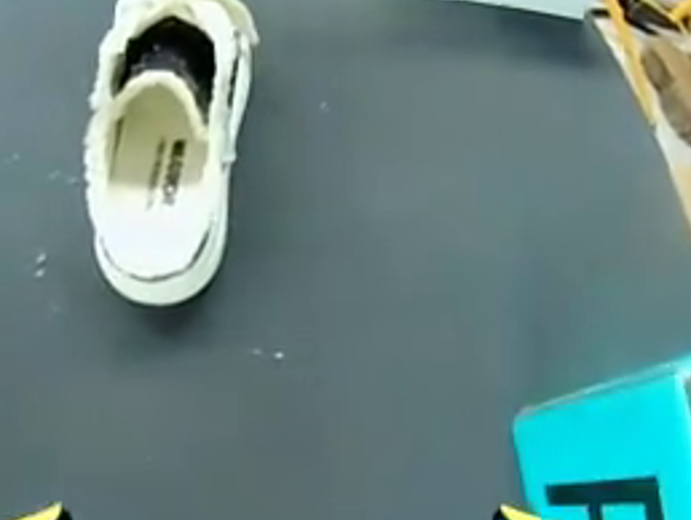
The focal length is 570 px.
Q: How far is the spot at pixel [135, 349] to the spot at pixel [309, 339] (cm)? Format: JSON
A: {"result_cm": 10.7}
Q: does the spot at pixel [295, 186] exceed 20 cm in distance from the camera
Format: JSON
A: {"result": true}
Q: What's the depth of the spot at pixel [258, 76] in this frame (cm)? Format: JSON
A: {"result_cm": 41.6}
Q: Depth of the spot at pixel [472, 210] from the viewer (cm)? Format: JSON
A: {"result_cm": 42.1}
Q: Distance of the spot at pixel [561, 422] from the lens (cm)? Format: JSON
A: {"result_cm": 31.1}
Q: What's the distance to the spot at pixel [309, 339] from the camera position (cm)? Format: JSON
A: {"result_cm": 34.9}
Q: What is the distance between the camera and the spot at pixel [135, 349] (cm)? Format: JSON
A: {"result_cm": 31.6}
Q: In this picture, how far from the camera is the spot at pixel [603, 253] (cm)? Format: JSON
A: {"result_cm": 44.6}
